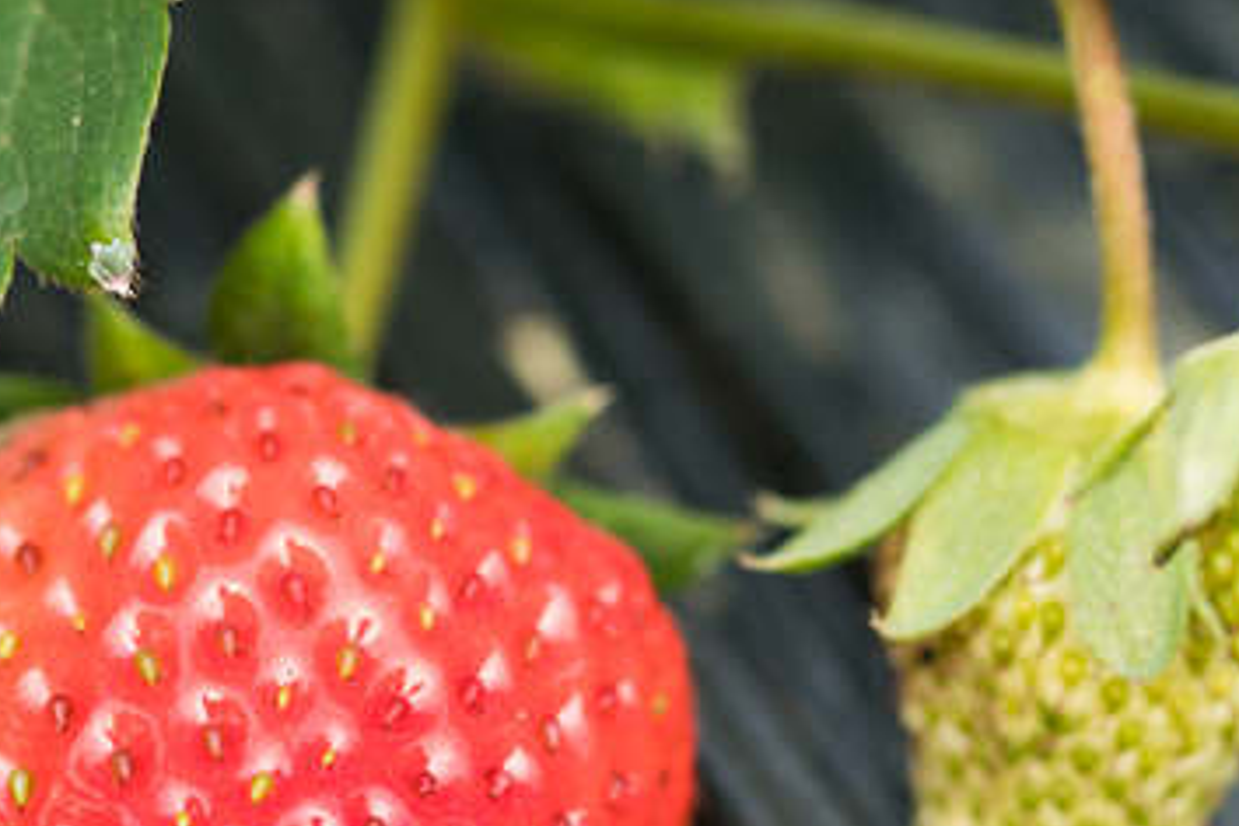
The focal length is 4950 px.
**Give an estimate of the distance between the strawberry stem near (1107, 155) and the strawberry calyx near (974, 488). Reply in plain English.**
Around 1.5 centimetres.

**Can you measure the ripe red strawberry near (274, 775) to the green strawberry fruit near (1065, 778)? Reply in plain English.**
Approximately 3.4 centimetres.

